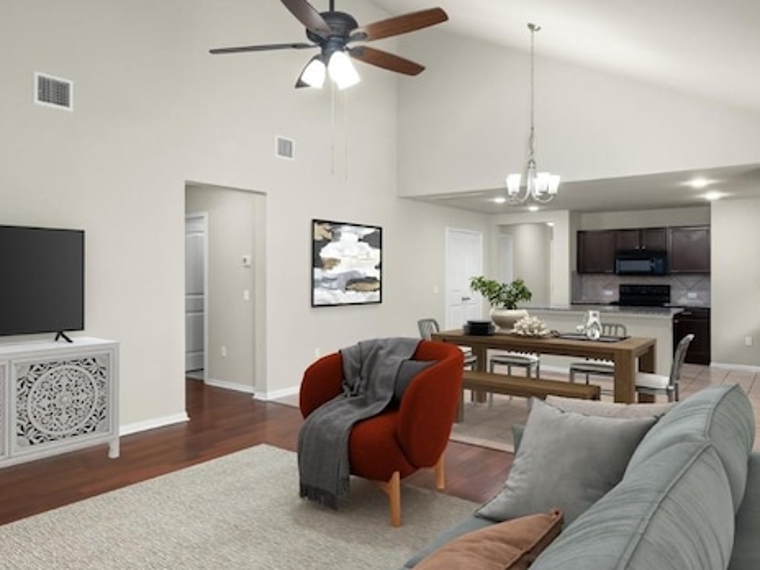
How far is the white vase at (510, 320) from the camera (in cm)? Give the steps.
Opposite edges: (490, 315), (528, 316)
True size ≈ 34.4 cm
Size in pixels = √((528 - 490)² + (316 - 315)²) = 38 px
Focal length ≈ 590 px
Depth = focal length × true size / size in pixels = 590 × 34.4 / 38 = 534.1 cm
